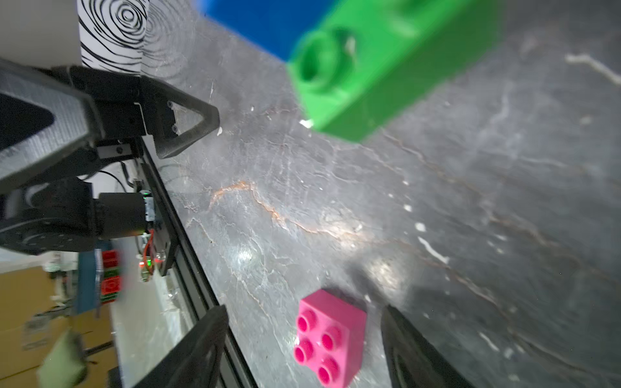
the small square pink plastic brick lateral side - right
